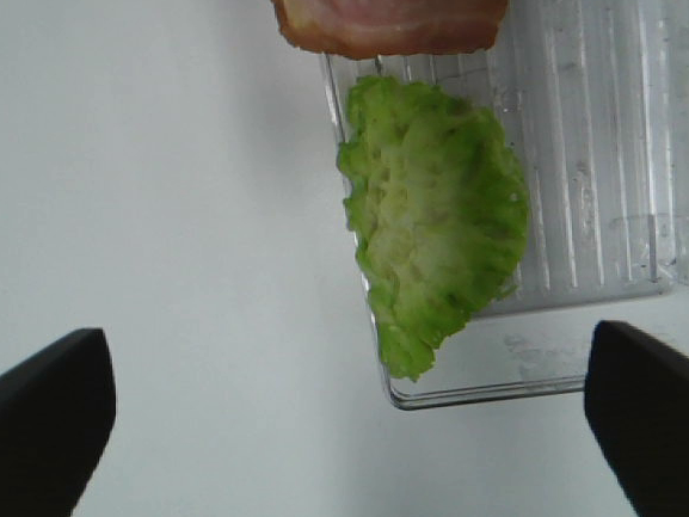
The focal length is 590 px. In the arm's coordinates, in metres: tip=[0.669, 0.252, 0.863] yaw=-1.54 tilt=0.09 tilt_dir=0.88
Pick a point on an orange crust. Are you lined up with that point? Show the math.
Orange crust: at (313, 39)
Going straight down, the gripper lands at: (360, 240)
Error right in the image ≈ -0.015 m
Error up in the image ≈ 0.062 m
Image right, in the arm's axes = (cos(yaw), sin(yaw)) = (cos(-1.54), sin(-1.54)) = (0.031, -1.000)
Image up, in the arm's axes = (-sin(yaw), cos(yaw)) = (1.000, 0.031)
Move = error right × image right + error up × image up = -0.015 × (0.031, -1.000) + 0.062 × (1.000, 0.031) = (0.062, 0.017) m
New position = tip + move = (0.669, 0.252) + (0.062, 0.017) = (0.731, 0.269) m
Length of the move = √(0.062² + 0.017²) = 0.064 m
Lined up (within 0.02 m)? 0.064 ≥ 0.02, so no
